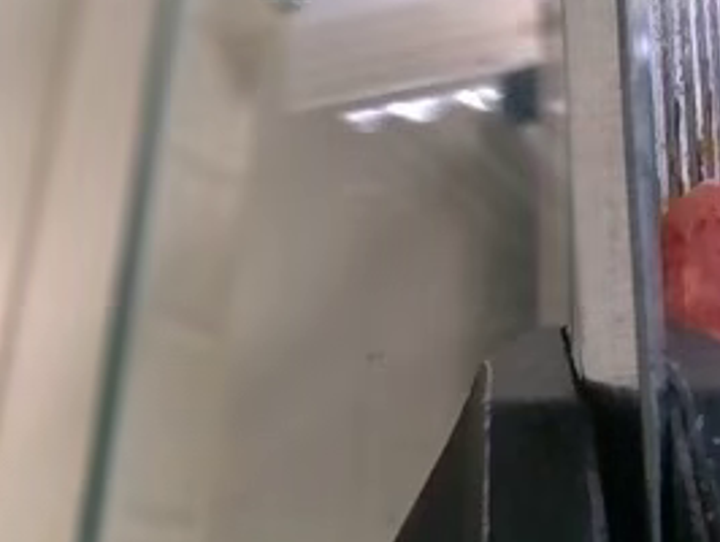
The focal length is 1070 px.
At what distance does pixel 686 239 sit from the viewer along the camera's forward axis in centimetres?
10.4

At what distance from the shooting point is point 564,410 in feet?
0.23

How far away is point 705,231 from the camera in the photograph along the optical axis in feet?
0.34

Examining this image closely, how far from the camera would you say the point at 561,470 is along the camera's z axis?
0.07m

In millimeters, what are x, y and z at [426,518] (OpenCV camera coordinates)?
(4, 16, 67)

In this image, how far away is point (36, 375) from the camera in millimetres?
182

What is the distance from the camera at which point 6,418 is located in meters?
0.18

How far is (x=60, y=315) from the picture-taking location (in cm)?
18.9

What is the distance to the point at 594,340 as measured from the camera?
0.235ft

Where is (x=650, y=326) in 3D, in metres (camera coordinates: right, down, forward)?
(0.020, 0.004, 0.071)

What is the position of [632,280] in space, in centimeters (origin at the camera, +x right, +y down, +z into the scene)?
(1.9, 0.1, 7.1)

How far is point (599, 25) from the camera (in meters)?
0.07
